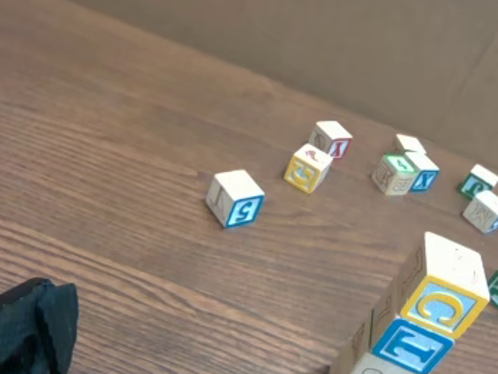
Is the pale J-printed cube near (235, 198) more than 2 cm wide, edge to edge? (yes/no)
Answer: yes
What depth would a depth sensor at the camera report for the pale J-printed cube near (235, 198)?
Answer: approximately 33.8 cm
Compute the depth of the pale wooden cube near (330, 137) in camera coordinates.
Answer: approximately 47.6 cm
